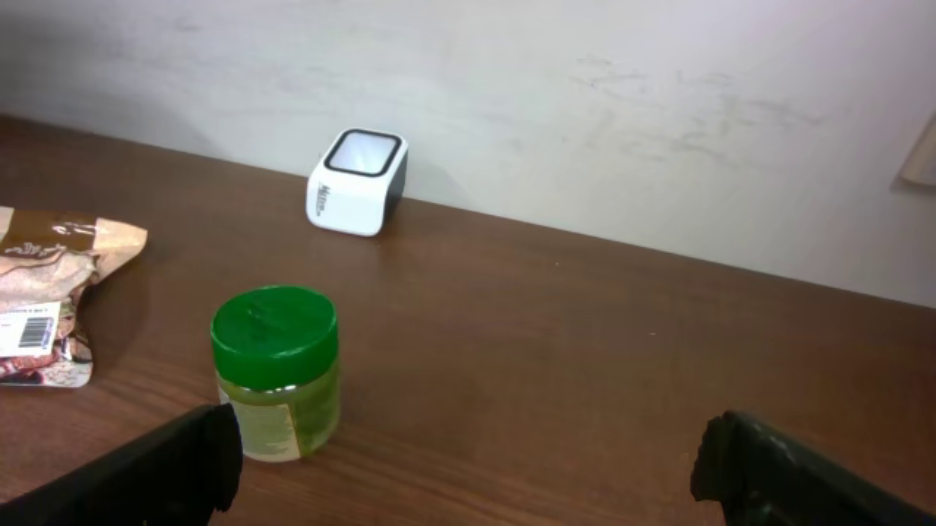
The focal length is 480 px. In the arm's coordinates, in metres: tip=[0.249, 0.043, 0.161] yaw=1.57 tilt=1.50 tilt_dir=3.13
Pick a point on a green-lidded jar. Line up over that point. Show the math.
Green-lidded jar: pixel (275, 371)
Where the gripper would land: below the picture
Gap right in the picture ≈ -0.086 m
Gap up in the picture ≈ 0.118 m
Picture right, in the arm's axes = (cos(yaw), sin(yaw)) = (cos(1.57), sin(1.57)) = (0.001, 1.000)
Picture up, in the arm's axes = (-sin(yaw), cos(yaw)) = (-1.000, 0.001)
Move = gap right × picture right + gap up × picture up = -0.086 × (0.001, 1.000) + 0.118 × (-1.000, 0.001) = (-0.118, -0.086) m
New position = tip + move = (0.249, 0.043) + (-0.118, -0.086) = (0.131, -0.043) m
Length of the move = √((-0.118)² + (-0.086)²) = 0.146 m
Already lined up (within 0.02 m)? 0.146 ≥ 0.02, so no
